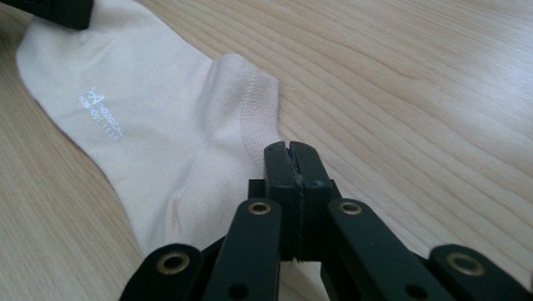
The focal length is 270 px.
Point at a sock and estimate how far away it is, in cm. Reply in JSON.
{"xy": [165, 112], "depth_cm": 13.9}
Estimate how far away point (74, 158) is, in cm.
13.1
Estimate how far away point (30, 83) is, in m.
0.154
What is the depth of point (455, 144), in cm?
12.3
